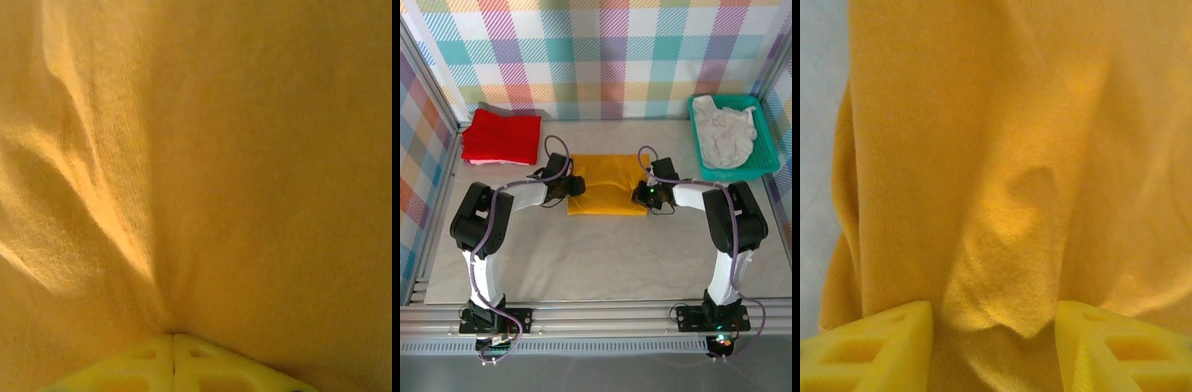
Can you tell me the distance from the gripper's fingers to the yellow cloth @ x=173, y=272 in centimetres? Roughly is fine.
2 cm
